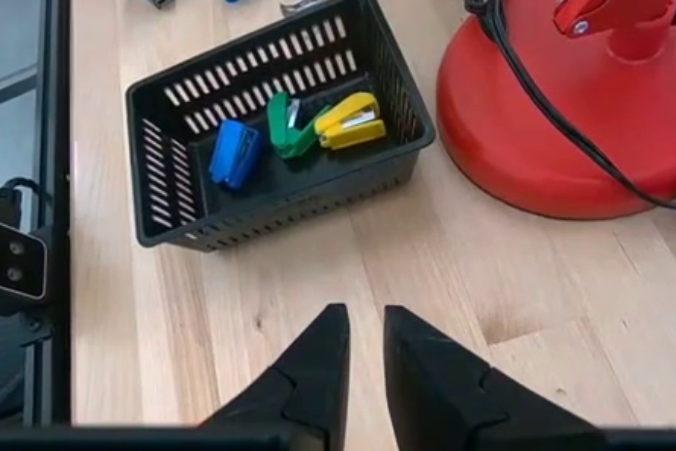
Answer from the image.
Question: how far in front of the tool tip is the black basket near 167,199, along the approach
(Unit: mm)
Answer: 168 mm

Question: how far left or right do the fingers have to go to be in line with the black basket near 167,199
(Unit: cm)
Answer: Left: 9.7 cm

